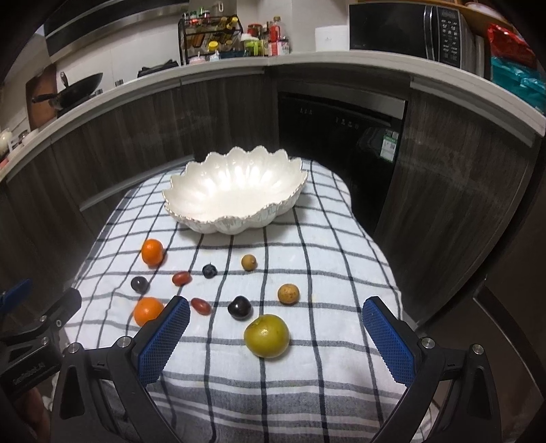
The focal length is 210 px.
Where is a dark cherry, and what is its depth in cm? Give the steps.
Pixel: (239, 308)
Edges: (232, 301), (249, 316)
Span in pixels = sqrt((249 - 232)^2 + (316 - 301)^2) = 23 px
Physical span ≈ 2.7 cm
Distance from the camera = focal length * physical span / span in pixels = 210 * 2.7 / 23 = 24.7 cm
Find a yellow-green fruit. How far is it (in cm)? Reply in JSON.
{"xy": [266, 336], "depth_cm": 19.0}
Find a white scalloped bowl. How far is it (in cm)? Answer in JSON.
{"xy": [232, 193], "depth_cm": 45.5}
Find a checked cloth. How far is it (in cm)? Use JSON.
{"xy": [332, 390], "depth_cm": 16.8}
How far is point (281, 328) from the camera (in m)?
0.198
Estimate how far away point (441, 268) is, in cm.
43.7
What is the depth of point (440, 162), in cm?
34.9
